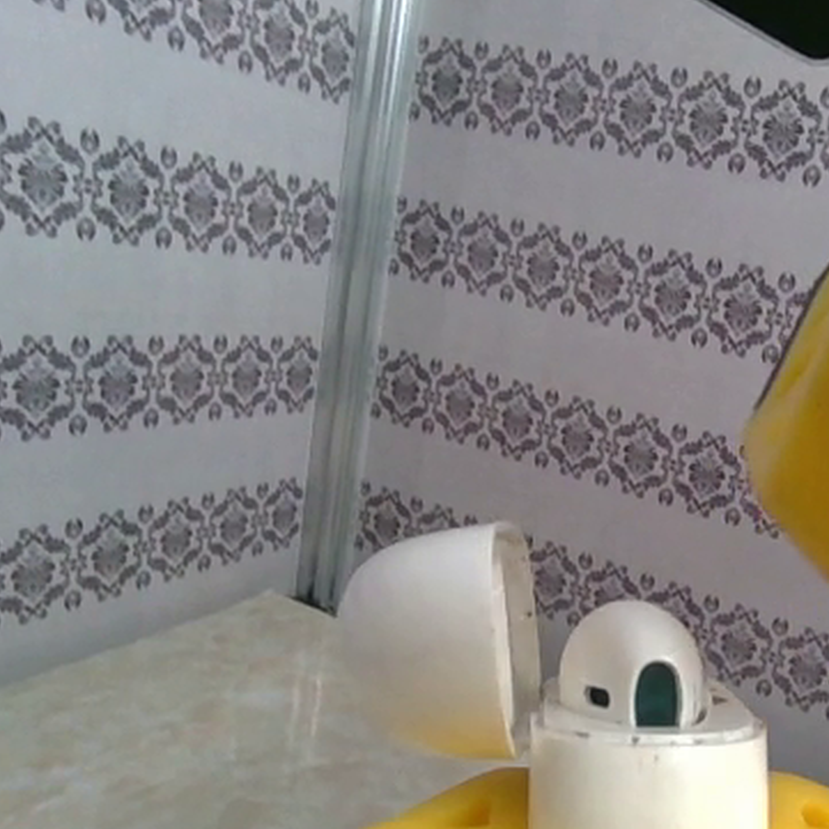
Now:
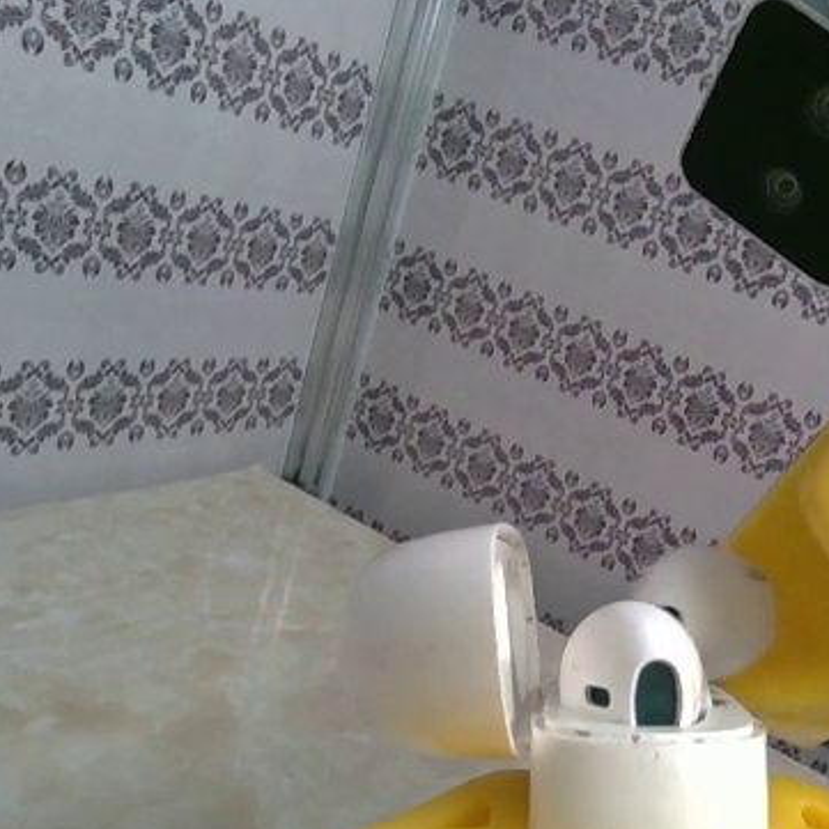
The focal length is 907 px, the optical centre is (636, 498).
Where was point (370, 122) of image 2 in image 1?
[338, 237]
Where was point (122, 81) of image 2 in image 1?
[86, 240]
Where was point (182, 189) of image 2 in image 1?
[159, 333]
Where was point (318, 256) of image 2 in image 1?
[303, 374]
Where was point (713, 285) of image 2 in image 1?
[699, 350]
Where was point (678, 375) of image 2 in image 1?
[678, 444]
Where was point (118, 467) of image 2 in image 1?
[128, 618]
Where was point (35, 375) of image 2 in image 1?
[34, 541]
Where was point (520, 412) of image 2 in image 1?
[524, 500]
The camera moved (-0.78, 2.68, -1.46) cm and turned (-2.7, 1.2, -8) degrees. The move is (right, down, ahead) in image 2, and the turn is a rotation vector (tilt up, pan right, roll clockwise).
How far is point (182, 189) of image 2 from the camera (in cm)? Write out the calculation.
In image 1: (159, 333)
Lens distortion: small
Corrected for the turn = (159, 333) rotated by (2.7, -1.2, 8) degrees = (160, 219)
Parallax in y = 219 - 189 = 30 px
Pixels from centre = 219 - 498 = -279 px
Depth = (focal length * move down - pixels from centre * move ahead) / parallax = (907 * 2.68 - (-279) * (-1.46)) / 30 = (2430.76 - 407.34) / 30 = 2023.42 / 30 = 67.4 cm
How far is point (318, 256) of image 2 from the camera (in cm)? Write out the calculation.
In image 1: (303, 374)
Lens distortion: small
Corrected for the turn = (303, 374) rotated by (2.7, -1.2, 8) degrees = (302, 282)
Parallax in y = 282 - 256 = 26 px
Pixels from centre = 282 - 498 = -216 px
Depth = (focal length * move down - pixels from centre * move ahead) / parallax = (907 * 2.68 - (-216) * (-1.46)) / 26 = (2430.76 - 315.36) / 26 = 2115.4 / 26 = 81.4 cm
